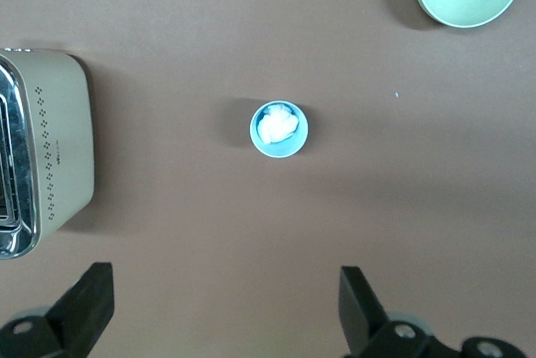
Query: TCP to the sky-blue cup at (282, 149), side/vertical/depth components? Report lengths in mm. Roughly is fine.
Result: 53 millimeters right / 17 millimeters up / 381 millimeters forward
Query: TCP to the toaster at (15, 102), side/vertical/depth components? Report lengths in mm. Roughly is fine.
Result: 252 millimeters left / 82 millimeters up / 267 millimeters forward
